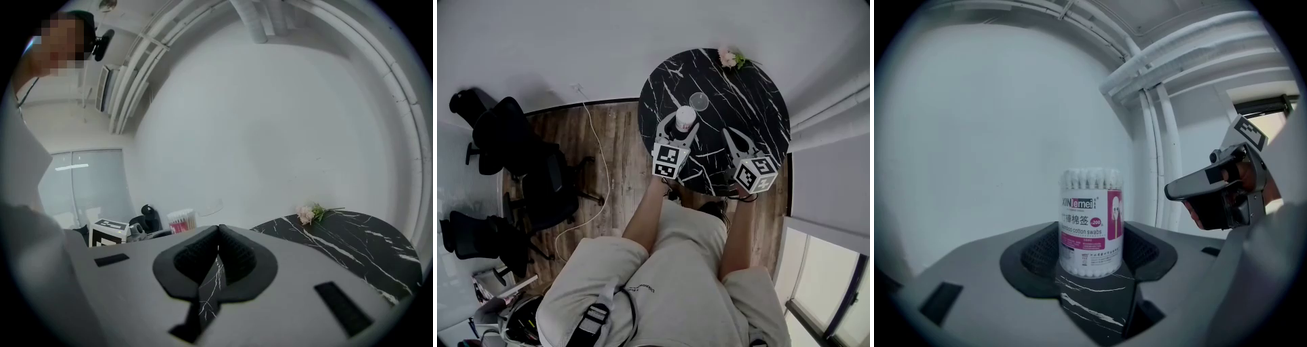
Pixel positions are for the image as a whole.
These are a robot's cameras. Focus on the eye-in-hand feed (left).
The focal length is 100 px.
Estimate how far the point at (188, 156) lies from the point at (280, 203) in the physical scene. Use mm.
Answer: Approximately 856 mm.
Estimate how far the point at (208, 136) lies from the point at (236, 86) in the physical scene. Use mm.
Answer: Approximately 456 mm.
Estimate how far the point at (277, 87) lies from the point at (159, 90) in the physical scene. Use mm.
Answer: Approximately 1652 mm.
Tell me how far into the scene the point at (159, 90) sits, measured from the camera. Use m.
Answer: Approximately 1.189 m.
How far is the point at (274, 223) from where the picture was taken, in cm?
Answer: Approximately 56.1 cm.
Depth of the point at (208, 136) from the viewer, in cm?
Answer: Approximately 82.0 cm.
